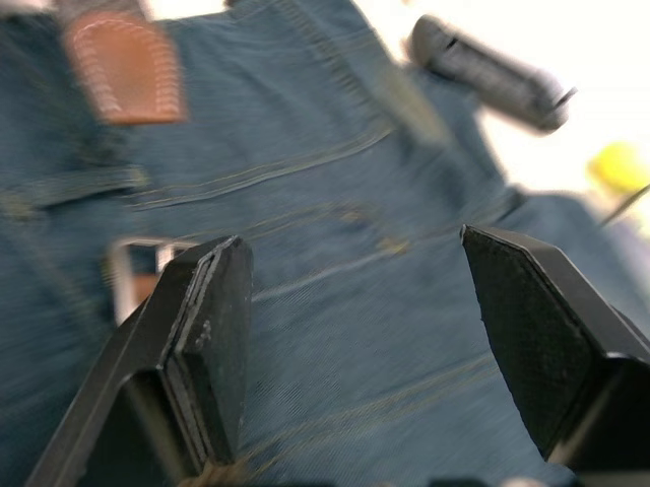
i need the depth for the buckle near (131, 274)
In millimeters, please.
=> 153 mm
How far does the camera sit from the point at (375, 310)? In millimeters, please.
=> 196 mm
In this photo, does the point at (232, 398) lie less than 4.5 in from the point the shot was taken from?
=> yes
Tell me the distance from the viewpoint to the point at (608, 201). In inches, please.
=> 17.6 in
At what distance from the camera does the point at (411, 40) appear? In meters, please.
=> 0.456 m
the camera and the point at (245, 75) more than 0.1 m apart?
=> yes
